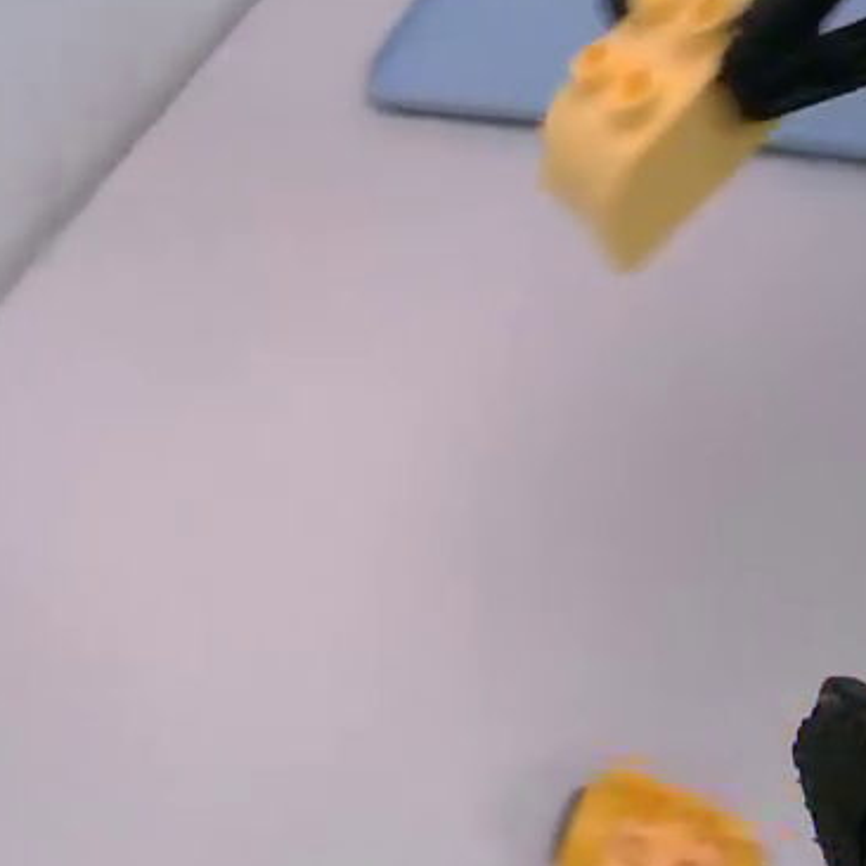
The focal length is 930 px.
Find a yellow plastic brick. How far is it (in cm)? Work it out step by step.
Position in the image: (644, 136)
Edge pixels: (563, 200), (730, 33)
Span in pixels = sqrt((730 - 563)^2 + (200 - 33)^2) = 236 px
Actual span: about 3.9 cm
Distance from the camera = focal length * actual span / span in pixels = 930 * 3.9 / 236 = 15.4 cm
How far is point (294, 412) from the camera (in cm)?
45.3
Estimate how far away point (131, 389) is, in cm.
48.8
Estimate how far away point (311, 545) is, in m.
0.405
